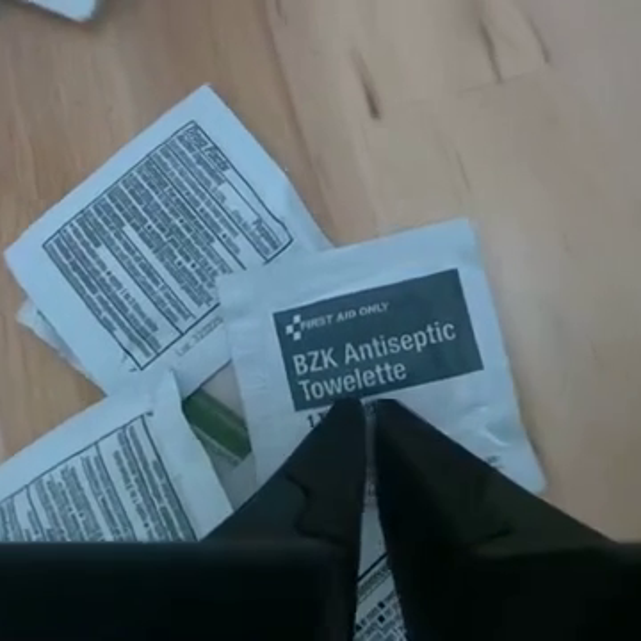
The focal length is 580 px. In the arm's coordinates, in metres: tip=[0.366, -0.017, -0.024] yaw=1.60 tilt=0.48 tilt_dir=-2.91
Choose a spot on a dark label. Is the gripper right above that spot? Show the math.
Dark label: pixel (381, 339)
Spot straight below the gripper: (370, 421)
Offset right in the picture ≈ 0.002 m
Offset up in the picture ≈ 0.016 m
Picture right, in the arm's axes = (cos(yaw), sin(yaw)) = (cos(1.60), sin(1.60)) = (-0.029, 1.000)
Picture up, in the arm's axes = (-sin(yaw), cos(yaw)) = (-1.000, -0.029)
Move = offset right * picture right + offset up * picture up = 0.002 * (-0.029, 1.000) + 0.016 * (-1.000, -0.029) = (-0.016, 0.002) m
New position = tip + move = (0.366, -0.017) + (-0.016, 0.002) = (0.350, -0.015) m
Distance to move = sqrt((-0.016)^2 + 0.002^2) = 0.016 m
Lined up (within 0.02 m)? 0.016 < 0.02, so yes
